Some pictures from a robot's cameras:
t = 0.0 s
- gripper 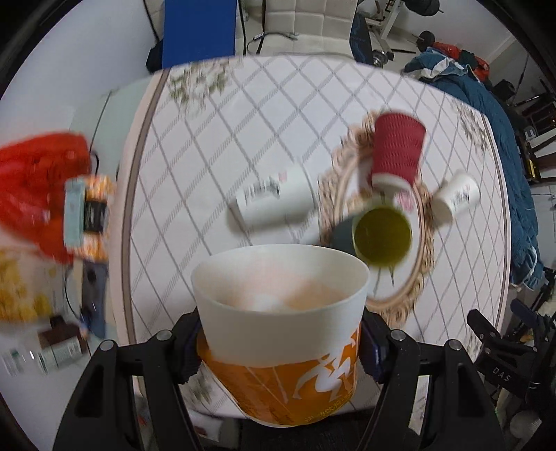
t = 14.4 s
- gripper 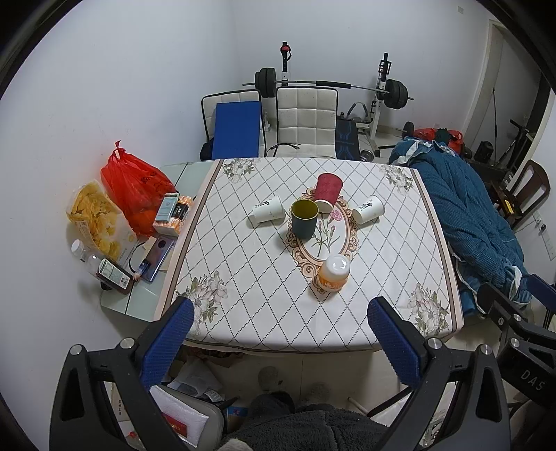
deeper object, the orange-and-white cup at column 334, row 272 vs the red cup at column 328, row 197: The red cup
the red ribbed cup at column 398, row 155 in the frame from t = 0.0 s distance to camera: 9.4 in
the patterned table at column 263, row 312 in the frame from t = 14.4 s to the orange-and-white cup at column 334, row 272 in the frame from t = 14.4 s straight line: 7.7 in
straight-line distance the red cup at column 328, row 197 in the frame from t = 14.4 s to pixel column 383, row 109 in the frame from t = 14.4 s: 88.5 in
